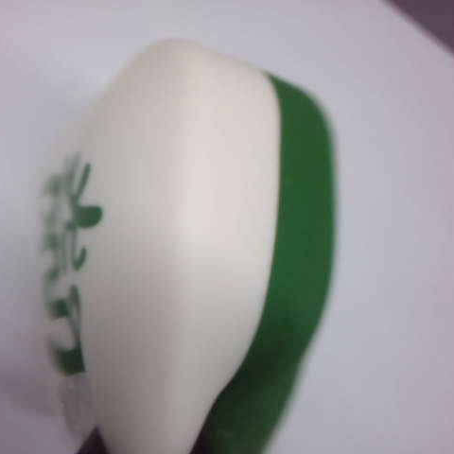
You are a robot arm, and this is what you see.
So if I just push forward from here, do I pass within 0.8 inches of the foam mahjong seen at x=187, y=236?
no
